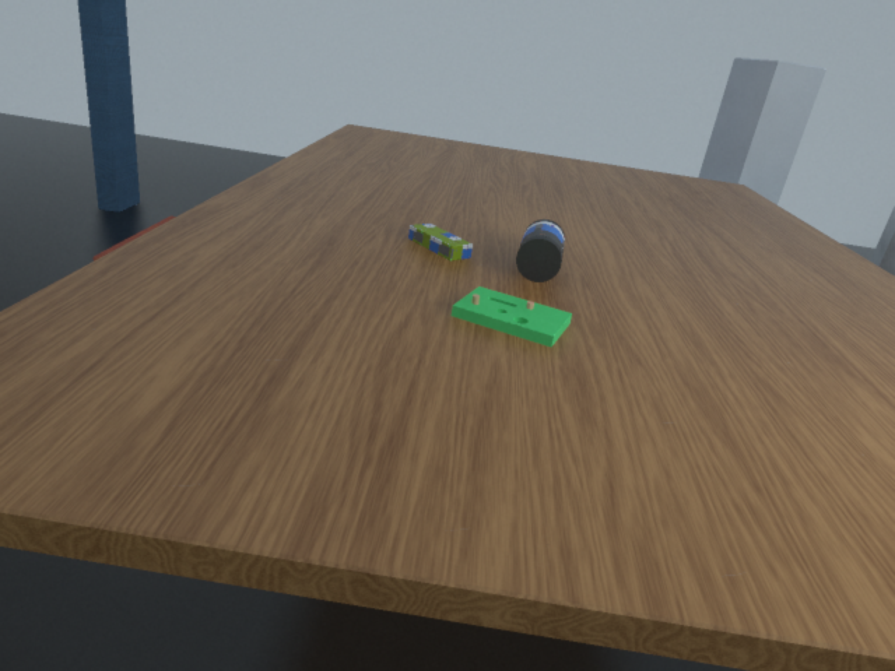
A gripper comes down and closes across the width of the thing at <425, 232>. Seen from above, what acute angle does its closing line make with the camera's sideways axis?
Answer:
roughly 43 degrees
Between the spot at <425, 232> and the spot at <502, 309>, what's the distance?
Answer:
roughly 23.8 cm
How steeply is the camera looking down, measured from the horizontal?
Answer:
roughly 25 degrees
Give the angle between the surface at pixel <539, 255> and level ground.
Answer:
roughly 90 degrees
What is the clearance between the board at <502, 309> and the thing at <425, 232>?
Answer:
roughly 11.7 cm
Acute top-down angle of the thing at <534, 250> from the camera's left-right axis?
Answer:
roughly 78 degrees
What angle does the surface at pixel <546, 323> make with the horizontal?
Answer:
roughly 0 degrees
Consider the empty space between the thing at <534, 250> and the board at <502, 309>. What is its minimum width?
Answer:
roughly 9.3 cm
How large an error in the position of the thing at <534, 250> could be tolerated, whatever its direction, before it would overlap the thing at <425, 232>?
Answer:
roughly 6.3 cm
